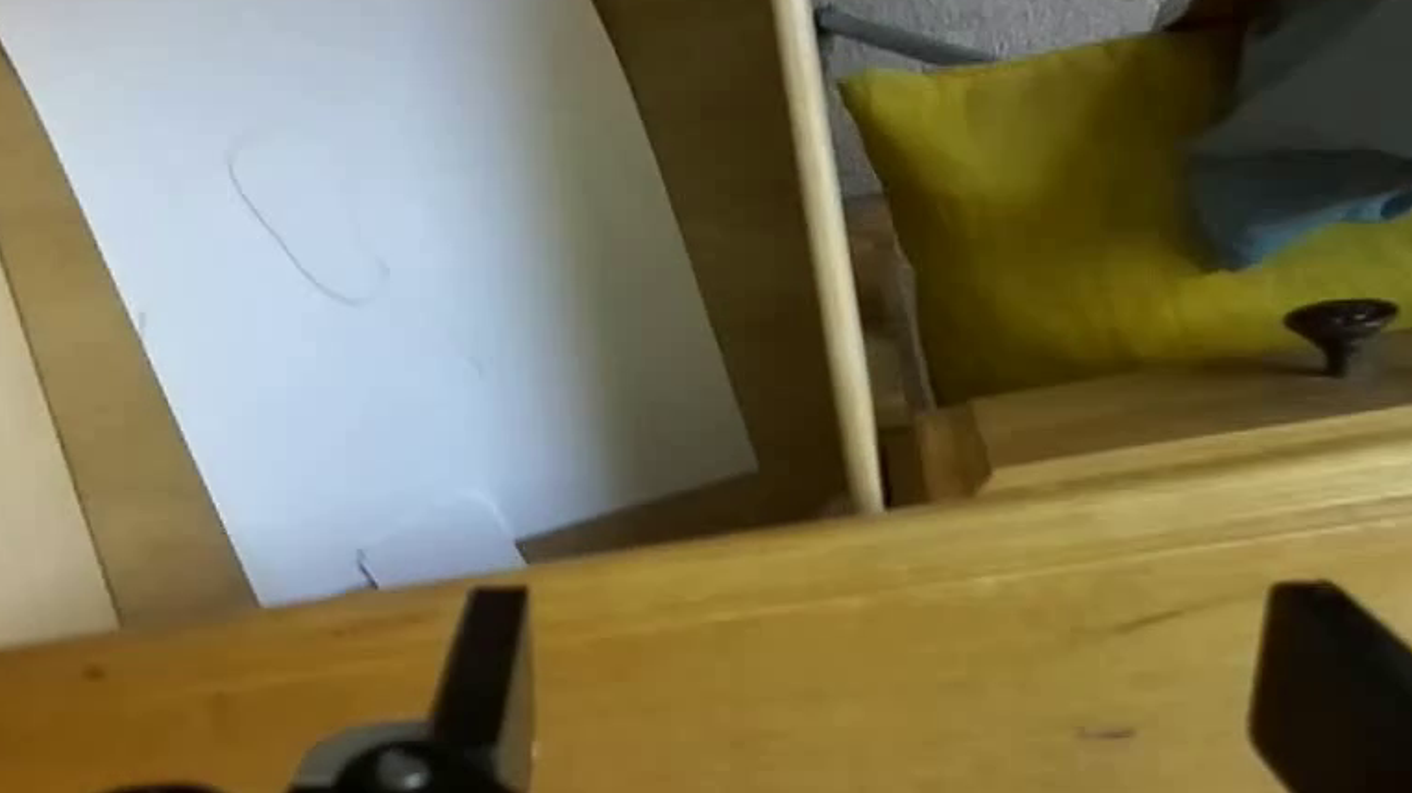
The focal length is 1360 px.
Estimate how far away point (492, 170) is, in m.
0.492
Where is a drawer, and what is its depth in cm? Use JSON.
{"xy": [37, 512], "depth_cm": 52.8}
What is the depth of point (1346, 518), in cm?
33.3
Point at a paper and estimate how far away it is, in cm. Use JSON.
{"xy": [283, 0], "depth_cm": 48.2}
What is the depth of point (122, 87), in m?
0.501
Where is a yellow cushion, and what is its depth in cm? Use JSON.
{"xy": [1022, 148], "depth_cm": 56.9}
